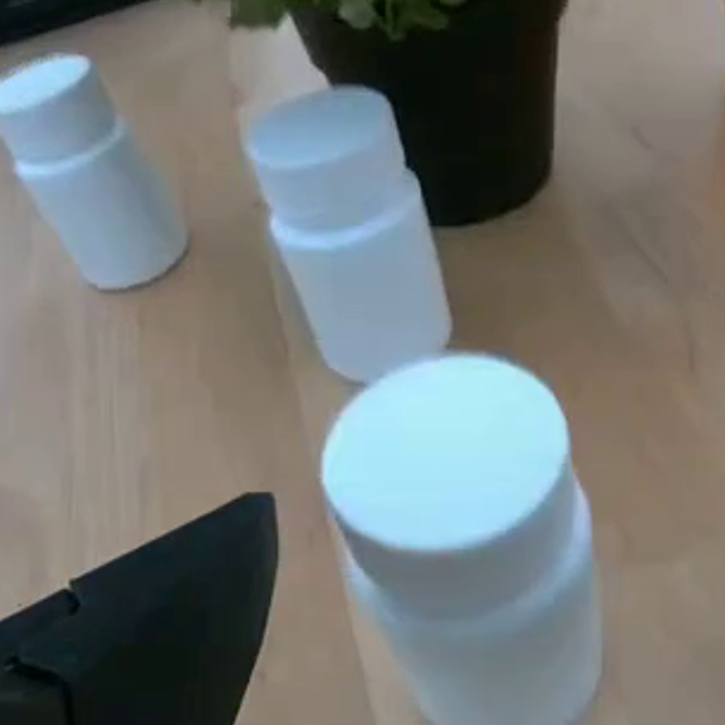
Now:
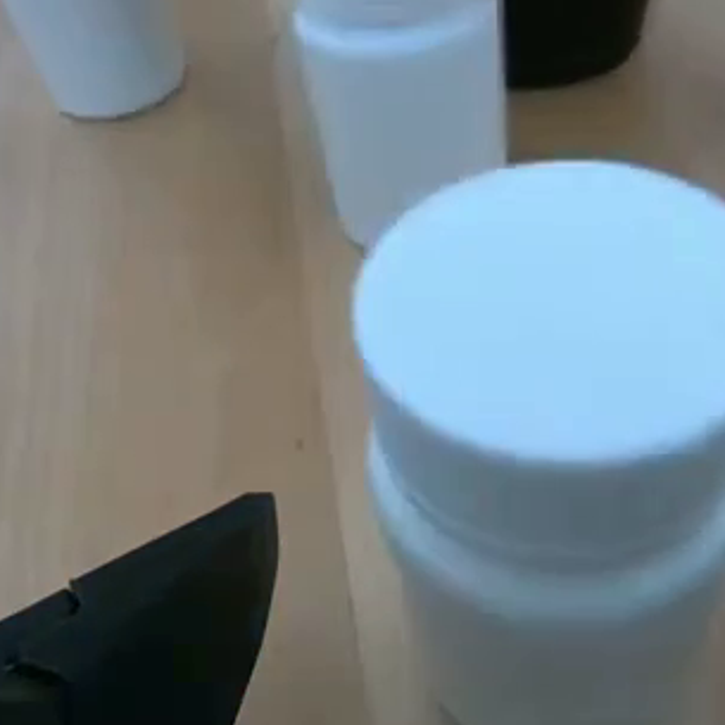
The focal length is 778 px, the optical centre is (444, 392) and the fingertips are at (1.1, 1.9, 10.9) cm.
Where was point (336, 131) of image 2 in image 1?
[311, 300]
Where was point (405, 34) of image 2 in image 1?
[351, 231]
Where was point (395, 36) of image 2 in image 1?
[344, 234]
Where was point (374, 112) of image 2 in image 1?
[338, 287]
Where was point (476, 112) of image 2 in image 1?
[417, 276]
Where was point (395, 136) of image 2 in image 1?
[357, 301]
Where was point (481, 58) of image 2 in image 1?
[413, 238]
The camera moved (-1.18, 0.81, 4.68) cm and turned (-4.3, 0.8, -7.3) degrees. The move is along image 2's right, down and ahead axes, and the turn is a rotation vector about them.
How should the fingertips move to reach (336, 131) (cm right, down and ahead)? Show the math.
In image 1: (311, 300)
Lens distortion: small
Corrected for the turn = (311, 300) rotated by (4.3, -0.8, 7.3) degrees = (315, 223)
Disparity in y = 223 − 131 = 92 px
Pixels from centre = 223 − 392 = -169 px
Depth = (focal length × move down − pixels from centre × move ahead) / disparity = (778 × 0.81 − (-169) × 4.68) / 92 = (630.18 − (-790.92)) / 92 = 1421.1 / 92 = 15.4 cm
Right of the camera = (x − centre x) × depth / focal length = (336 − 444) × 15.4 / 778 = -2.1 cm
Down from the camera = (y − centre y) × depth / focal length = (131 − 392) × 15.4 / 778 = -5.2 cm
Offset = (right, down, depth) − fingertips = (-2.1, -5.2, 15.4) − (1.1, 1.9, 10.9) = (-3.2, -7.1, 4.5) cm
Is that point where the fingertips would close? no
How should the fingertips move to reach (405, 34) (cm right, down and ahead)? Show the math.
In image 1: (351, 231)
Lens distortion: small
Corrected for the turn = (351, 231) rotated by (4.3, -0.8, 7.3) degrees = (364, 157)
Disparity in y = 157 − 34 = 123 px
Pixels from centre = 157 − 392 = -235 px
Depth = (focal length × move down − pixels from centre × move ahead) / disparity = (778 × 0.81 − (-235) × 4.68) / 123 = (630.18 − (-1099.8)) / 123 = 1729.98 / 123 = 14.1 cm
Right of the camera = (x − centre x) × depth / focal length = (405 − 444) × 14.1 / 778 = -0.7 cm
Down from the camera = (y − centre y) × depth / focal length = (34 − 392) × 14.1 / 778 = -6.5 cm
Offset = (right, down, depth) − fingertips = (-0.7, -6.5, 14.1) − (1.1, 1.9, 10.9) = (-1.8, -8.4, 3.2) cm
Is that point where the fingertips would close? no
